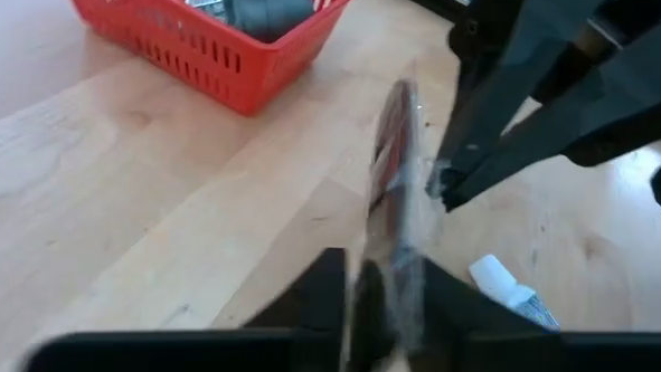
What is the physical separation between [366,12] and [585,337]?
1.204ft

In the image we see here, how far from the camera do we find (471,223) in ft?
0.706

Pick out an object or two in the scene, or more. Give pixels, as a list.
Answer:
- thin flat toiletry packet (396, 164)

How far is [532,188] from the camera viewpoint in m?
0.253

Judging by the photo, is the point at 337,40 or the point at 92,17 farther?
the point at 337,40

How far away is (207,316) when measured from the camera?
0.144 meters

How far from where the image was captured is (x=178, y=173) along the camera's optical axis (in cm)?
18.1

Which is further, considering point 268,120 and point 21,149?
point 268,120

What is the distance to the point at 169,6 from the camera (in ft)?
0.590

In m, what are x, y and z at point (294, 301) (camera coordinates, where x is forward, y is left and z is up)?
(0.069, 0.007, -0.022)

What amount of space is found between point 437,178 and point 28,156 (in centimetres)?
18.2

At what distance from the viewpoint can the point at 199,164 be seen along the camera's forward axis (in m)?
0.188

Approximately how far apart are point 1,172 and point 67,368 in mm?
169

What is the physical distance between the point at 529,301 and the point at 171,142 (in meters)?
0.196

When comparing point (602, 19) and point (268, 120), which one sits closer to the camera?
point (602, 19)

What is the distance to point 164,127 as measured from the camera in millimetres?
197

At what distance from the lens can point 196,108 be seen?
0.213 meters

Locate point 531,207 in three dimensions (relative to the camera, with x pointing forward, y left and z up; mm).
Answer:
(240, -134, -14)
